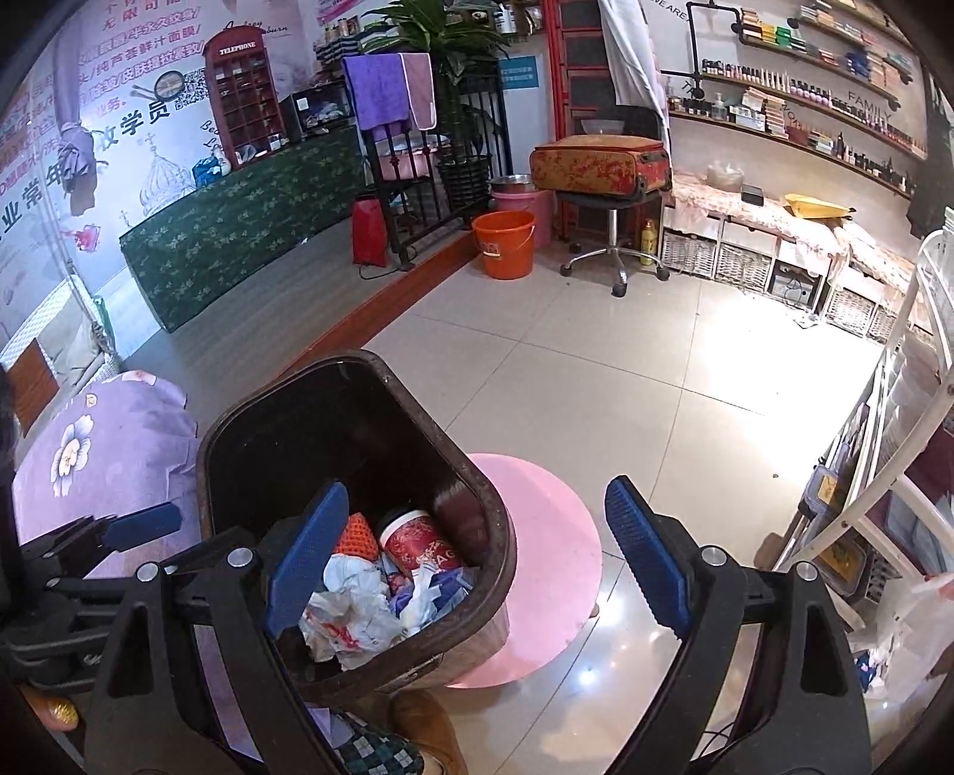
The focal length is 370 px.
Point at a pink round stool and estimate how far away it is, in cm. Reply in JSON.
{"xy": [537, 567], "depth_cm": 44.4}
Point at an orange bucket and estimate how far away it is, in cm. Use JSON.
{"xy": [504, 245], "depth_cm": 150.7}
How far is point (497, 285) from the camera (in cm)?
160.2
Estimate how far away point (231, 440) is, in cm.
30.2
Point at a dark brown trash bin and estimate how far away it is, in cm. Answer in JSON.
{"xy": [477, 477], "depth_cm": 21.9}
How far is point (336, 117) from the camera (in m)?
2.15
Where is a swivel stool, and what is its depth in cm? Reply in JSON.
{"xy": [614, 231], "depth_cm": 144.2}
